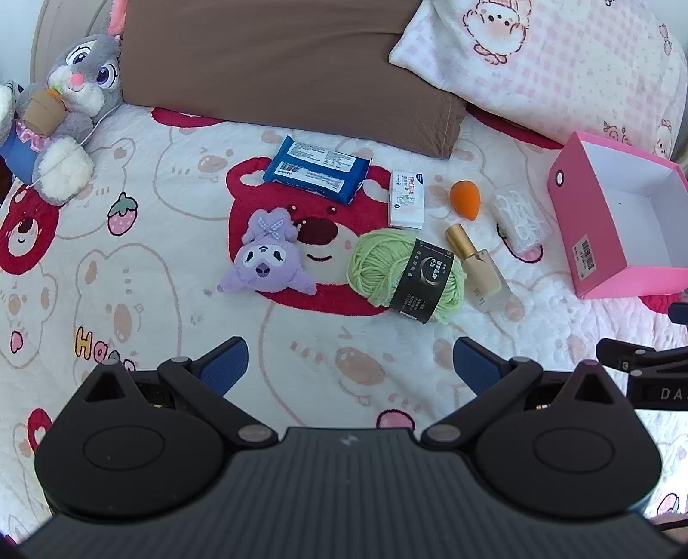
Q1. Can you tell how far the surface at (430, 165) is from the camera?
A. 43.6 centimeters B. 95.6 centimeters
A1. A

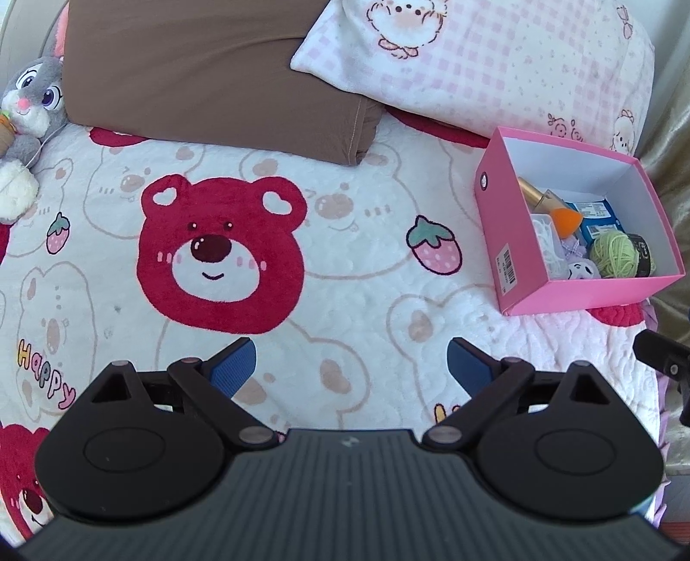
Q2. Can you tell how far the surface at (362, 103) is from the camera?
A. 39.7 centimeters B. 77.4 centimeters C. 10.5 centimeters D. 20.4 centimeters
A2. A

